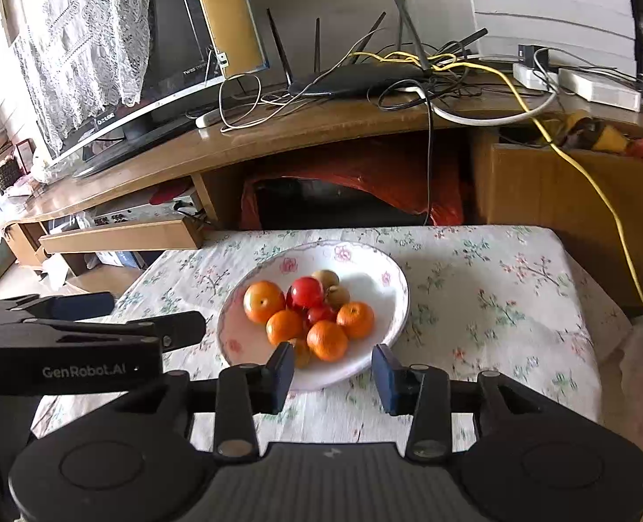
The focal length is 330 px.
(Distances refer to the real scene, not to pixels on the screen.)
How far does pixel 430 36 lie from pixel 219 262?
611 millimetres

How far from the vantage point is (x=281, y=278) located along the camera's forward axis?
0.359 m

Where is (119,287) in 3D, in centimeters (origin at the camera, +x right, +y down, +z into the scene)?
(-52.4, 6.4, 73.6)

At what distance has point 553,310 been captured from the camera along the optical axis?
0.239 m

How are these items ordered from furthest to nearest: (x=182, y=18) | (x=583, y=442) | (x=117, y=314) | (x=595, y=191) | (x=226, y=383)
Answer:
(x=182, y=18), (x=117, y=314), (x=595, y=191), (x=226, y=383), (x=583, y=442)

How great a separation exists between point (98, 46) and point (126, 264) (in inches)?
22.78

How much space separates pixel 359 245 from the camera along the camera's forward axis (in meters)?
0.341

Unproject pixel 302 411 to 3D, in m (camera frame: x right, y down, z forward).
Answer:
(-0.016, 0.123, 0.249)

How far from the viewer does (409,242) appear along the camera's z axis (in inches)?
14.68

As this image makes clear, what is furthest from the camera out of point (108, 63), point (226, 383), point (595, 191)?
point (108, 63)

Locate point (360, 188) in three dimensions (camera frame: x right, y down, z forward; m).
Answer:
(0.053, -0.100, 0.442)

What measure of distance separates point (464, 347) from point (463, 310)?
0.043 metres

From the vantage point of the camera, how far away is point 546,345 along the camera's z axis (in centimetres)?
21.9

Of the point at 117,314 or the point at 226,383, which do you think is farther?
the point at 117,314

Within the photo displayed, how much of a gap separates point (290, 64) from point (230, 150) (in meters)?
0.370

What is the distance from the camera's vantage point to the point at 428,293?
30.9 centimetres

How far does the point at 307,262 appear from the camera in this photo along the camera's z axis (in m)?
0.364

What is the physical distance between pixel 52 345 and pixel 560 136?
447 mm

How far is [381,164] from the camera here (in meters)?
0.463

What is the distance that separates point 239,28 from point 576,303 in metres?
0.640

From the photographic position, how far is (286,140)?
1.244ft

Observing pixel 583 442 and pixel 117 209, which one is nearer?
pixel 583 442

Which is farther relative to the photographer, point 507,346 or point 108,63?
point 108,63
